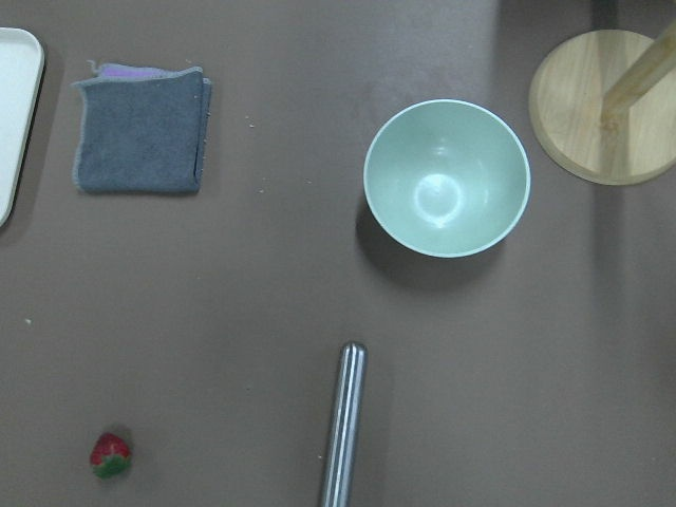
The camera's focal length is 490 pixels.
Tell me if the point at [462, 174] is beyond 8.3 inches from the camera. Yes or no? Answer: Yes.
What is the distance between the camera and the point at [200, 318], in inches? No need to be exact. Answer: The depth at the point at [200, 318] is 18 inches.
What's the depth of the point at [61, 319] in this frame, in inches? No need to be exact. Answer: The point at [61, 319] is at a depth of 18 inches.
